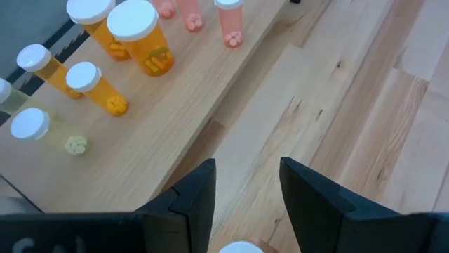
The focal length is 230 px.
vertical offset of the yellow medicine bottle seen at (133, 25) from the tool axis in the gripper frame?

Move 7.3 cm up.

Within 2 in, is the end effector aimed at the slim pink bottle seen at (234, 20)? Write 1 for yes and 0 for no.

0

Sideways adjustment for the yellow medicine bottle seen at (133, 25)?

From here, 9.4 cm to the left.

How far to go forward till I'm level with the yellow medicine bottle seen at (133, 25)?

12.4 cm.

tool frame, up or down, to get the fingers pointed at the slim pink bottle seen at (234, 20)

It's up.

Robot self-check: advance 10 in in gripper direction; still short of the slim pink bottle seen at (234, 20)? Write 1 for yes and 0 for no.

0

